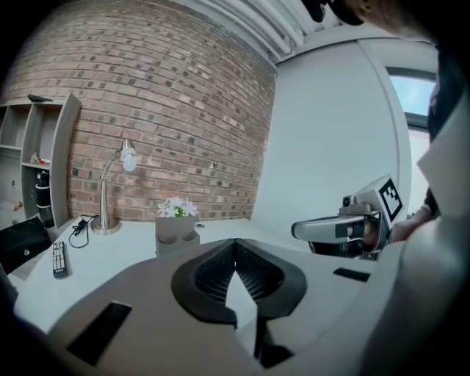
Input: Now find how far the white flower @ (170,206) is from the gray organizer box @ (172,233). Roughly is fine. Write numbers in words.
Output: six inches
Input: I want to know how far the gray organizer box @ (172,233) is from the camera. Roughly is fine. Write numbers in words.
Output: fourteen inches
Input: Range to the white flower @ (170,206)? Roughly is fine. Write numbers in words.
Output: eighteen inches
